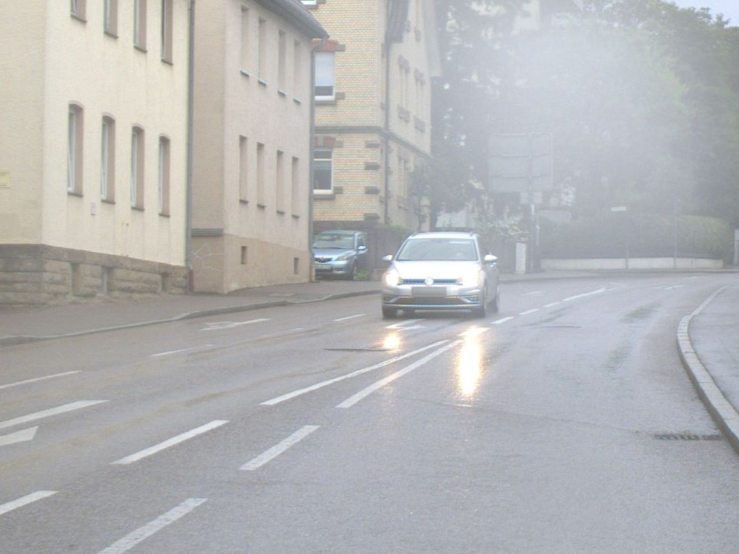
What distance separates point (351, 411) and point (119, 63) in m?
25.2

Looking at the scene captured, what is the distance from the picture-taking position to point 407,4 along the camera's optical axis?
75543 millimetres

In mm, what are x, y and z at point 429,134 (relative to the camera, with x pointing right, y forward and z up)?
(2070, 80025, 4875)

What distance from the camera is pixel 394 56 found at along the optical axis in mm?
74290

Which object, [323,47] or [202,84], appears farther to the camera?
[323,47]

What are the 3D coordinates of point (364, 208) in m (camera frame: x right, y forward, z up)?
(-0.17, 74.37, 2.17)

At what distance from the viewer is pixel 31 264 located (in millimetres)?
38970

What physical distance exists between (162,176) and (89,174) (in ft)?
16.0

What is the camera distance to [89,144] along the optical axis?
1598 inches

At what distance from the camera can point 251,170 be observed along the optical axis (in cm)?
5289

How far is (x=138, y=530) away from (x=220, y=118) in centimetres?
4150

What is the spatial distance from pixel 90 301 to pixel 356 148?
3466 centimetres

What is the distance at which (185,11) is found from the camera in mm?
47541

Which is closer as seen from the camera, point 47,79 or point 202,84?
point 47,79

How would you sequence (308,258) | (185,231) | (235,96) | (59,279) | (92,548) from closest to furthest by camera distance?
(92,548)
(59,279)
(185,231)
(235,96)
(308,258)

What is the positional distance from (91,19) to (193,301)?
6348 millimetres

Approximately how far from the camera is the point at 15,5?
3923 cm

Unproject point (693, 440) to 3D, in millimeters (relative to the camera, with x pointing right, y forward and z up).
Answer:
(2337, 16856, -1174)

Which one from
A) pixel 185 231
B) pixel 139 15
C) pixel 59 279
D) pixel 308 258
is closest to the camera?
pixel 59 279

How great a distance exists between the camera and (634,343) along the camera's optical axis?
2993cm

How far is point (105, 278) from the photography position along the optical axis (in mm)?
41250

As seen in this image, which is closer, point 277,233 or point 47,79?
point 47,79

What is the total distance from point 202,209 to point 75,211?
29.5 feet
